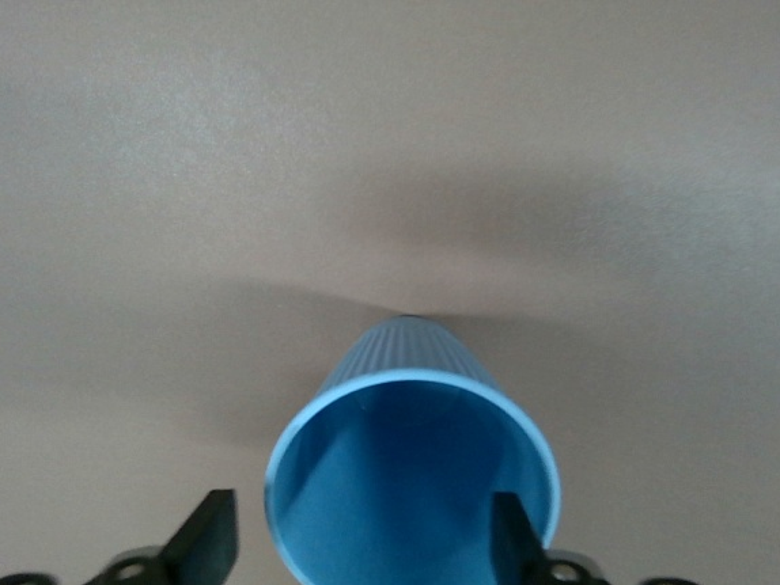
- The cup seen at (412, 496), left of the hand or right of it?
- Right.
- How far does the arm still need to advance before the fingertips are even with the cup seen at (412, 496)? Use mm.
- 35 mm.
